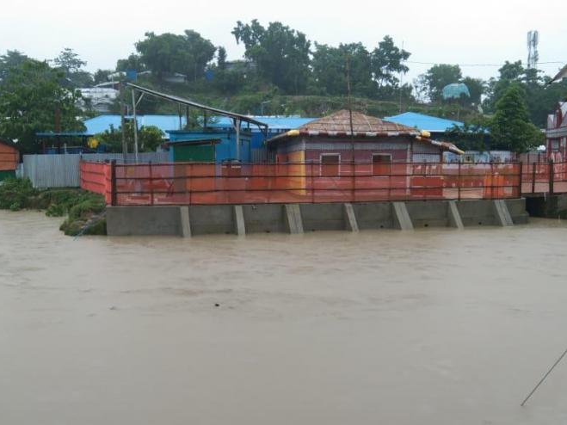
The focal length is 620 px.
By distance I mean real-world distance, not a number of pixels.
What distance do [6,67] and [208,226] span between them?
218 ft

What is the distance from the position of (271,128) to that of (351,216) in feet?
53.5

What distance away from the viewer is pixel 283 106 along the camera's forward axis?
59.5m

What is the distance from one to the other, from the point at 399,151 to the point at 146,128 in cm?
1476

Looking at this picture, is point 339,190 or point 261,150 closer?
point 339,190

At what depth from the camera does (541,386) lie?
19.4 ft

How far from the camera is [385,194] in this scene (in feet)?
65.0

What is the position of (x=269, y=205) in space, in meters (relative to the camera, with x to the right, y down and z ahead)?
(-0.42, -0.22, 18.53)

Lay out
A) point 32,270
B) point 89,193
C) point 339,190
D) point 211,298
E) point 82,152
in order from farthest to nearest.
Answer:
point 82,152
point 89,193
point 339,190
point 32,270
point 211,298

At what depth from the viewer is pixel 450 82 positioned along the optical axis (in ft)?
264

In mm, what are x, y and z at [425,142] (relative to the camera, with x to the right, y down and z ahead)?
(5936, -2935, 26062)

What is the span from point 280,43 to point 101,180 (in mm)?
55143

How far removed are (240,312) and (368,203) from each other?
36.8ft

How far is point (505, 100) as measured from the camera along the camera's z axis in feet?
121

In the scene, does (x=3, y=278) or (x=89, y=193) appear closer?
(x=3, y=278)

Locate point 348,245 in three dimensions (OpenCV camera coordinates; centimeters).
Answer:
(164, 85, 1582)

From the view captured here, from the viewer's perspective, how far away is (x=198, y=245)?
15685mm

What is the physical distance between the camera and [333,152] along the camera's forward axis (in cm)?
2455

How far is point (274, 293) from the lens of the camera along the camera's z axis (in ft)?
32.8

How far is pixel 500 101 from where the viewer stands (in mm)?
37561

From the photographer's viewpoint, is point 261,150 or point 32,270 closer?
point 32,270

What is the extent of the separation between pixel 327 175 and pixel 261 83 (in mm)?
55234

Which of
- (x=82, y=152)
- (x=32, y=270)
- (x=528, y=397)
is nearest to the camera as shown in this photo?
(x=528, y=397)
